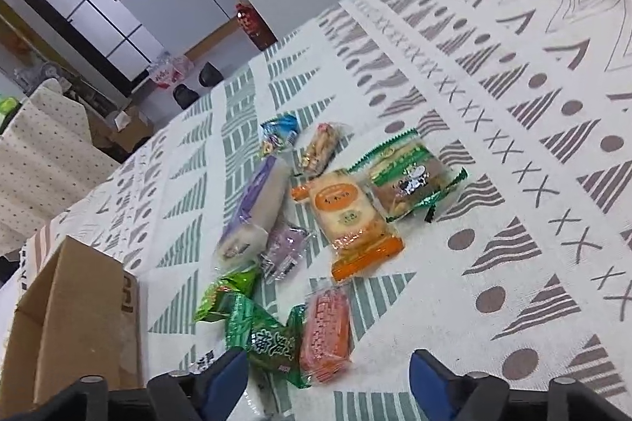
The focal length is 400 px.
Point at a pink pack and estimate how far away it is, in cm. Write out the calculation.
Position in the image: (325, 329)
Endpoints: (325, 287), (325, 383)
Apparent span = 383 - 287 = 96 px
Physical span ≈ 5.9 cm
Depth = focal length * physical span / apparent span = 400 * 5.9 / 96 = 24.6 cm
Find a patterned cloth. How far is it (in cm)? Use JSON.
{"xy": [584, 146], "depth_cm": 21.2}
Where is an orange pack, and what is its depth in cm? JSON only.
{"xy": [347, 222], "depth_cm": 26.1}
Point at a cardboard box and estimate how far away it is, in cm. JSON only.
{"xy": [73, 324], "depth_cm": 28.7}
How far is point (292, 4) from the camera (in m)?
1.374
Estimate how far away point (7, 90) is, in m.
1.308
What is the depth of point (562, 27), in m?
0.269
